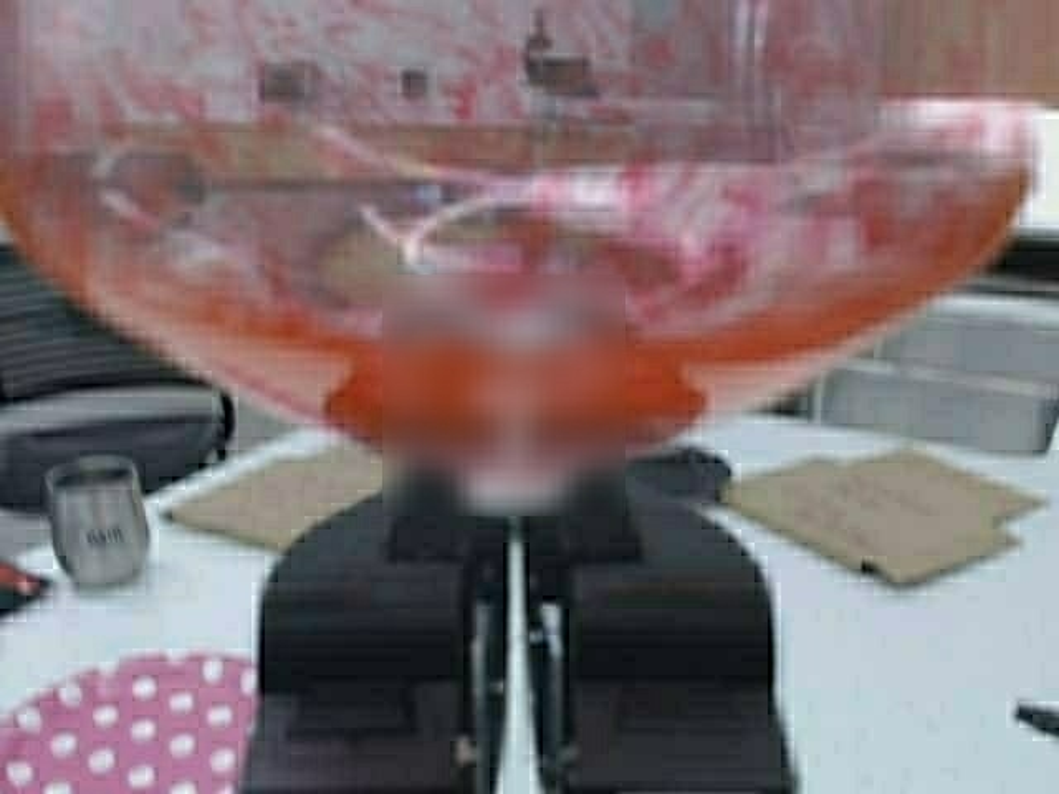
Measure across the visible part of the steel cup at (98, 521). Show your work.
Actual span: about 8.1 cm
Edges: (50, 531), (145, 513)
Span in the image = sqrt((145 - 50)^2 + (531 - 513)^2) = 97 px
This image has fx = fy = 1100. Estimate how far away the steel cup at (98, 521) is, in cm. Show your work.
Depth = focal length * actual span / span in the image = 1100 * 8.1 / 97 = 91.9 cm
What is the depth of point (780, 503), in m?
1.106
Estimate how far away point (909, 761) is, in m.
0.740
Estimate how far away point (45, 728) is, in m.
0.789
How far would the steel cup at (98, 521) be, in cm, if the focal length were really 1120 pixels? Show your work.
Depth = focal length * actual span / span in the image = 1120 * 8.1 / 97 = 93.5 cm
